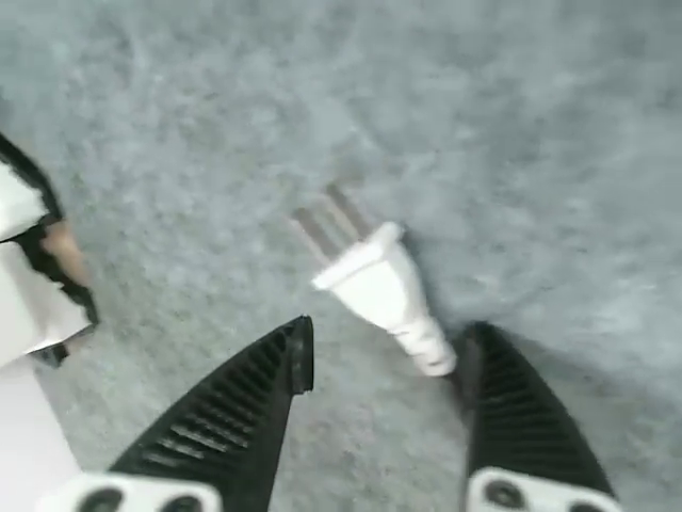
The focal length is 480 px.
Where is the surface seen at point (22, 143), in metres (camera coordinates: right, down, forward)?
(-0.123, -0.042, 0.179)

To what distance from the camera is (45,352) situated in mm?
256

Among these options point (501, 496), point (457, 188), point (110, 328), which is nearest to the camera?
point (501, 496)

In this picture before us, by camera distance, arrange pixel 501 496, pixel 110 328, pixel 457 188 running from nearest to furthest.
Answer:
pixel 501 496 → pixel 457 188 → pixel 110 328

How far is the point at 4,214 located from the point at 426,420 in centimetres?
16.8

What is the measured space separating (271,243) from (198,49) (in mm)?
53

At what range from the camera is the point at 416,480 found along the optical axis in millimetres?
153

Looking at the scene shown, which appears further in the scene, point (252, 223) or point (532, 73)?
point (252, 223)

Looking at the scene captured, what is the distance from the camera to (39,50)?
0.489ft

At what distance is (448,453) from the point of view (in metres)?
0.14

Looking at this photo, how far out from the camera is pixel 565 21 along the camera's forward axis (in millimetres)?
80

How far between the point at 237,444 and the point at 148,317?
0.12 metres

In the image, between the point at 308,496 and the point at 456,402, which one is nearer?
the point at 456,402

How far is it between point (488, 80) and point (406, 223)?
1.41 inches

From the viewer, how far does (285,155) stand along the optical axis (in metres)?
0.12

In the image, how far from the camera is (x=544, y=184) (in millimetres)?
93

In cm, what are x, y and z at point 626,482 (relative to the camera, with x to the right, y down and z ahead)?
(6.5, 5.4, 11.5)

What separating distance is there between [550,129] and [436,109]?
0.02 meters

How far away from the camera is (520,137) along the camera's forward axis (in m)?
0.09

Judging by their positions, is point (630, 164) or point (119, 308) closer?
point (630, 164)

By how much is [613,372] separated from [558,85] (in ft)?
0.20

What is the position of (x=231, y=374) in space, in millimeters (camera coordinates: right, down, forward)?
(-26, 25, 103)

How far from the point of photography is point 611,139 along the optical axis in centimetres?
8.4
